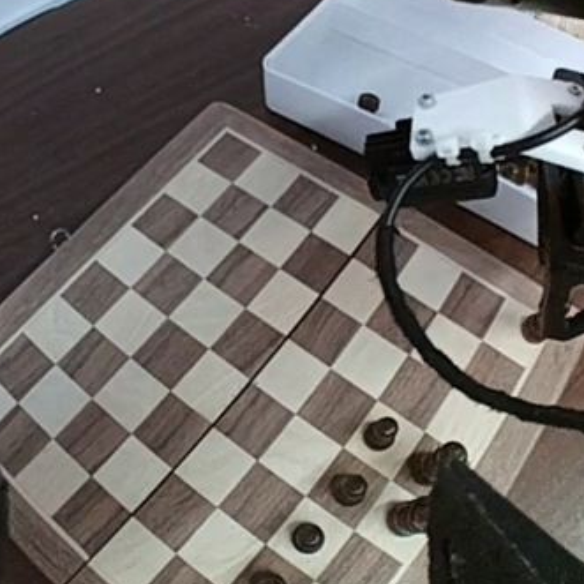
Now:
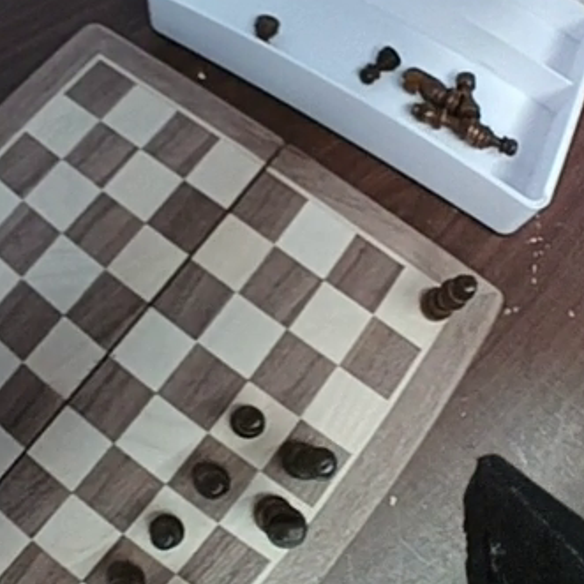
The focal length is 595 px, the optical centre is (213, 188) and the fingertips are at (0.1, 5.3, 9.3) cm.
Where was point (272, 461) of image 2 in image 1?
[401, 471]
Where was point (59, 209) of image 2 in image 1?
[200, 258]
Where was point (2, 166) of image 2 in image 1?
[145, 222]
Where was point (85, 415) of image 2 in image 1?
[230, 436]
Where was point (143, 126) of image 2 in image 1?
[272, 187]
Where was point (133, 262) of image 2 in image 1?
[269, 301]
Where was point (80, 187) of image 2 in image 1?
[218, 240]
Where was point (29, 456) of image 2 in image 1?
[176, 475]
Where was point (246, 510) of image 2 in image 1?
[379, 517]
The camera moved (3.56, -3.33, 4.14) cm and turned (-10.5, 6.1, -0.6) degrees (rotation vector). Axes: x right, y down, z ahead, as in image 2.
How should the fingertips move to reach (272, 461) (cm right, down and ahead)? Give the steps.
Match in image 1: (401, 471)
Lens distortion: too large to triangulate
Depth by eye ≈ 24.8 cm
Right of the camera ≈ 2.7 cm
Down from the camera ≈ 12.3 cm
From the fingertips = (right, down, depth) - fingertips = (2.7, 12.3, 24.8) - (0.1, 5.3, 9.3) = (2.6, 7.0, 15.5) cm
Between the fingers? no
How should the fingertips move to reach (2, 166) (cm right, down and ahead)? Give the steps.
Match in image 1: (145, 222)
Lens distortion: too large to triangulate
Depth by eye ≈ 31.1 cm
Right of the camera ≈ -11.5 cm
Down from the camera ≈ -1.2 cm
From the fingertips = (right, down, depth) - fingertips = (-11.5, -1.2, 31.1) - (0.1, 5.3, 9.3) = (-11.6, -6.5, 21.8) cm
Between the fingers? no
